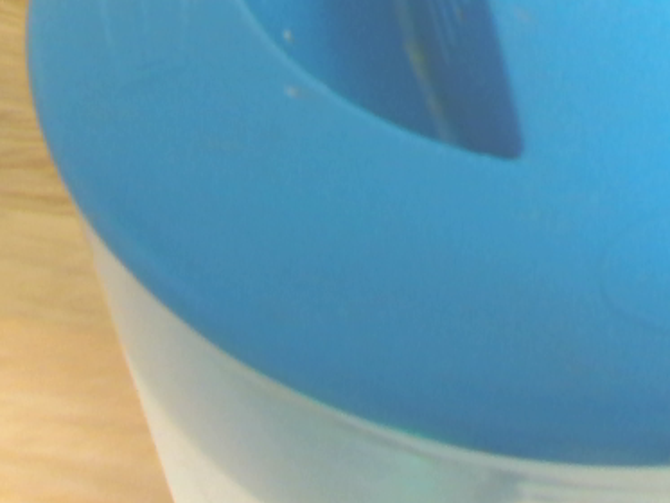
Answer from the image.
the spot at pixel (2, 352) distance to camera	43 centimetres.
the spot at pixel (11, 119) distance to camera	48 centimetres.
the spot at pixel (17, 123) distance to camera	48 centimetres.
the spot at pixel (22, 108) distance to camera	48 centimetres.
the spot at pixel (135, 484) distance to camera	41 centimetres.
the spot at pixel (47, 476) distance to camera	41 centimetres.
